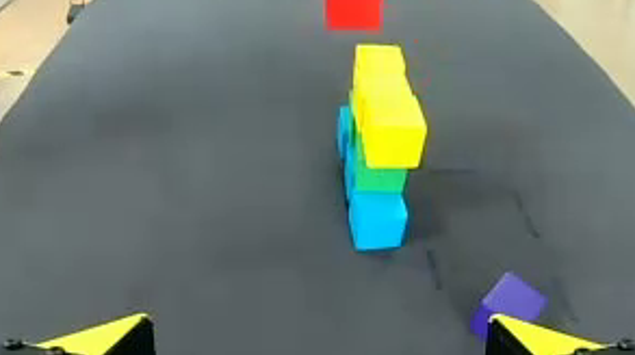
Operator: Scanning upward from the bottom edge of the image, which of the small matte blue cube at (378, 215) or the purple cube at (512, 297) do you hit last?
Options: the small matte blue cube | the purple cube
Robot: the small matte blue cube
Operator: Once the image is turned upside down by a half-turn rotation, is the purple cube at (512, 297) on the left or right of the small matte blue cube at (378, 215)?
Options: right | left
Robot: left
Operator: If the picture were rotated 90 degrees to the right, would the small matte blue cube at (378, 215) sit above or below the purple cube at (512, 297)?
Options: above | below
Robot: above
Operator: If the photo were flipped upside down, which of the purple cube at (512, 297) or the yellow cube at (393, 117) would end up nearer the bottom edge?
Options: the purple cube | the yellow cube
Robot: the yellow cube
